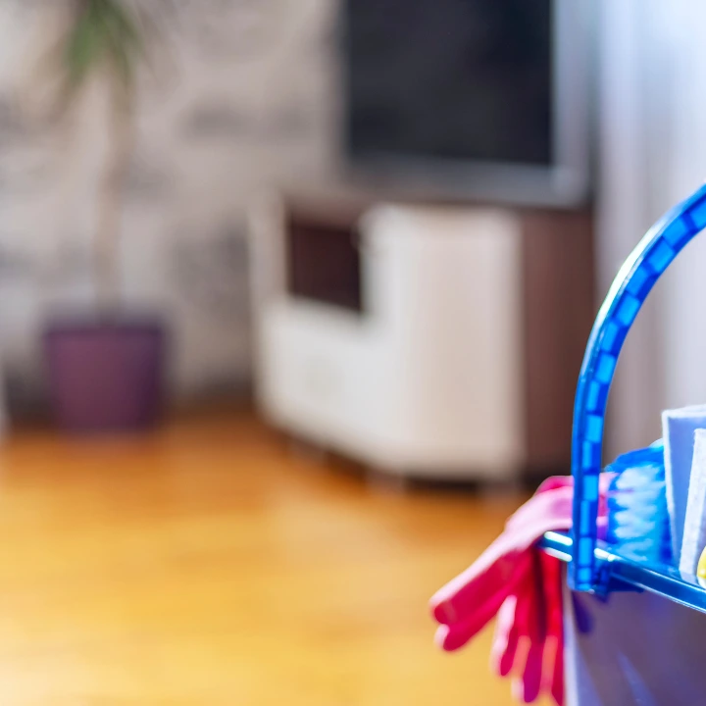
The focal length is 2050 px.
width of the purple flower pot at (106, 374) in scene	0.22 meters.
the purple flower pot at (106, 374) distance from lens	3.89 meters.
